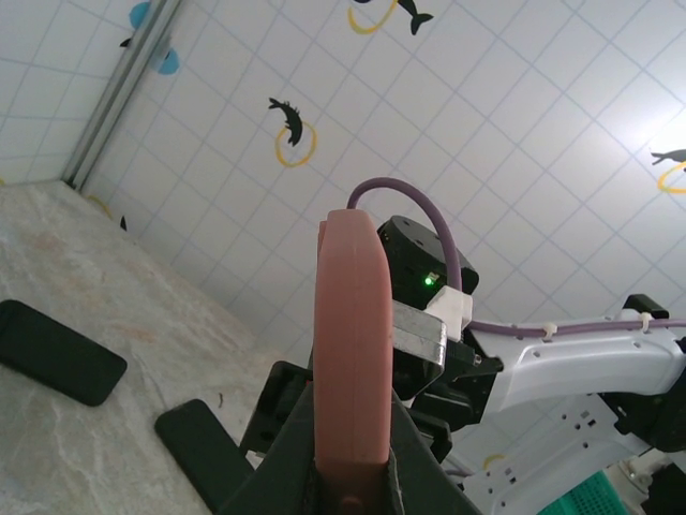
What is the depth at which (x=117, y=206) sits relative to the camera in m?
0.785

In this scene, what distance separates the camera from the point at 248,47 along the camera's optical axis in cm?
67.8

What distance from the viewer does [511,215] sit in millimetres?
702

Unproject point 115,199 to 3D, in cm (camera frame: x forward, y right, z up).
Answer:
(78.2, -42.5, 11.3)

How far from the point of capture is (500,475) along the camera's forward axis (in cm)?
47.3

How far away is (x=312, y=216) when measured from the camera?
74.4 cm

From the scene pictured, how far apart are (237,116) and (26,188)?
1.129 ft

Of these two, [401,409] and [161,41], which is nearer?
[401,409]

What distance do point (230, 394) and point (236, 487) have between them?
0.462 feet

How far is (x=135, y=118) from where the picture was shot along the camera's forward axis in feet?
2.405

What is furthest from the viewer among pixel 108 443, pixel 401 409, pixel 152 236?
pixel 152 236

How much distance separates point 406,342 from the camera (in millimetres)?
172

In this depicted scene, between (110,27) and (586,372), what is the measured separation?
0.751 metres

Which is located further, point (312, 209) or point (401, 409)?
point (312, 209)

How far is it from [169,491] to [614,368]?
43.9 centimetres

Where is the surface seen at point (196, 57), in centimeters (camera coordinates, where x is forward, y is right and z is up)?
(69.2, -24.1, 33.5)

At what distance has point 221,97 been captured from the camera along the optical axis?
0.705 meters
